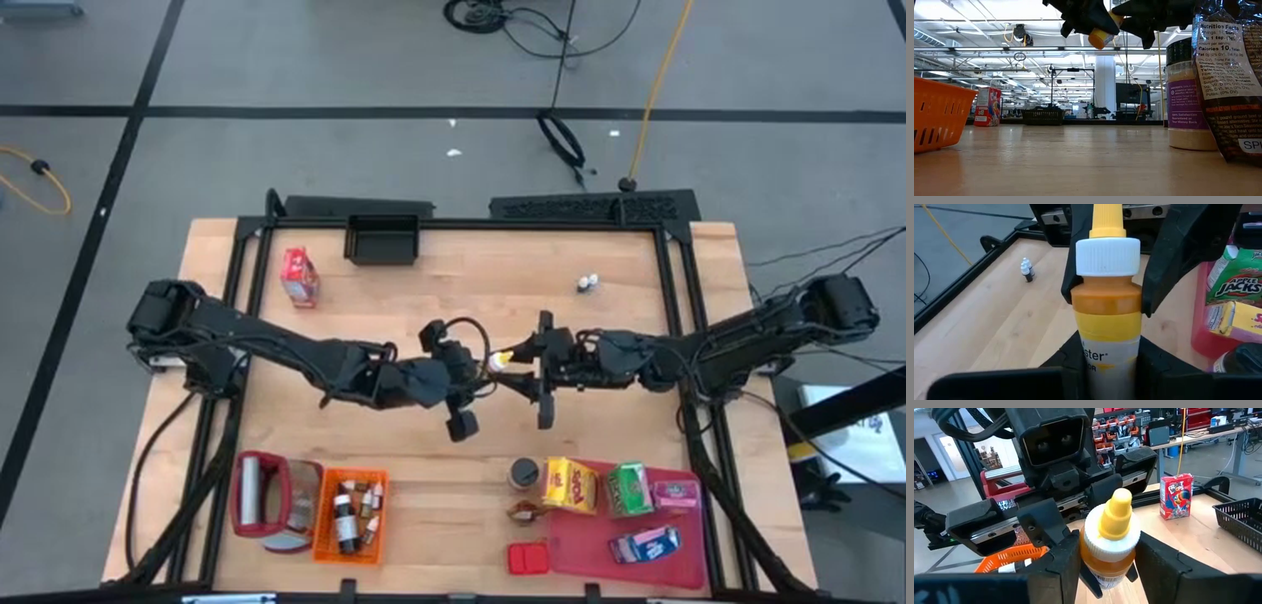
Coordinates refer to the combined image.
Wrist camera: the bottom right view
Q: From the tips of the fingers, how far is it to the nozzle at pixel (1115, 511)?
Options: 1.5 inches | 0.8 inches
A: 1.5 inches
